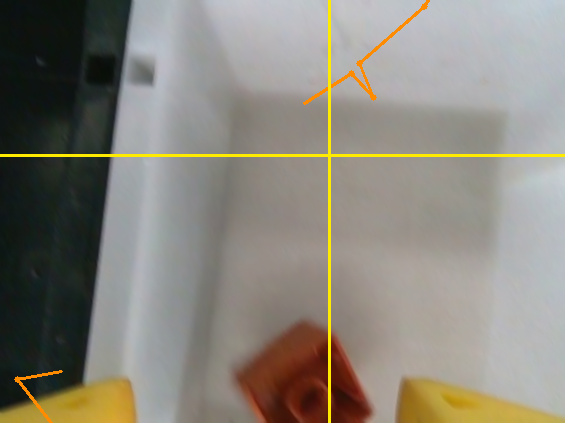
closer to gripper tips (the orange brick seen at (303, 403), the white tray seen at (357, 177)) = The orange brick.
